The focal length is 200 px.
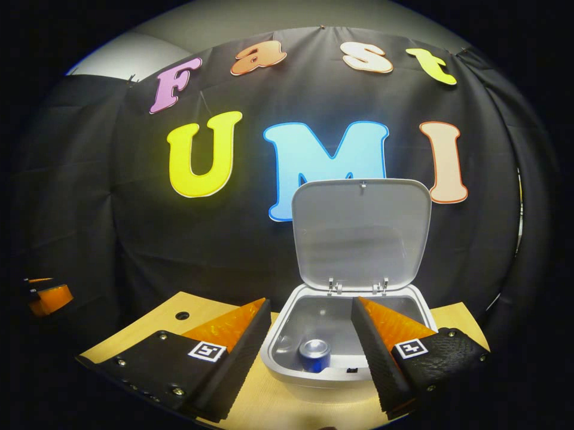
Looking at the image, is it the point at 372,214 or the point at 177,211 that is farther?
the point at 177,211

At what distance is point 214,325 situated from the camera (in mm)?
97

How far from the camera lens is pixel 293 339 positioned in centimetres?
23.1

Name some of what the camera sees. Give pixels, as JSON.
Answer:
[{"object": "bin", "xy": [346, 370]}, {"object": "can", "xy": [314, 353]}]

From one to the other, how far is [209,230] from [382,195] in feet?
1.608

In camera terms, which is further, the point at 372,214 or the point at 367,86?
the point at 367,86

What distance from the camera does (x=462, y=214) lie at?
41.2cm

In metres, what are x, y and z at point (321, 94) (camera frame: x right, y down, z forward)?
(0.082, -0.385, 0.432)

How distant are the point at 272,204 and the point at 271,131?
224mm

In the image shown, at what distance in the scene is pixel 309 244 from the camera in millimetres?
261

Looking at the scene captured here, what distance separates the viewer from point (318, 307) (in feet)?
0.940

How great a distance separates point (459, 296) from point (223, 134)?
1044mm

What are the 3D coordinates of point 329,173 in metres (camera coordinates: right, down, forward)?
(0.103, -0.118, 0.458)

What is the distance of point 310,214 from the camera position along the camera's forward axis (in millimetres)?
244

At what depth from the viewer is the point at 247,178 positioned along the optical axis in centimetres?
49.8

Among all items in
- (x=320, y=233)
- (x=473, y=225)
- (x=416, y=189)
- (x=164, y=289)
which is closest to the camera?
(x=416, y=189)

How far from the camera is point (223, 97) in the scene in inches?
18.49

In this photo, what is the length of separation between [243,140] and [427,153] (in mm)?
520
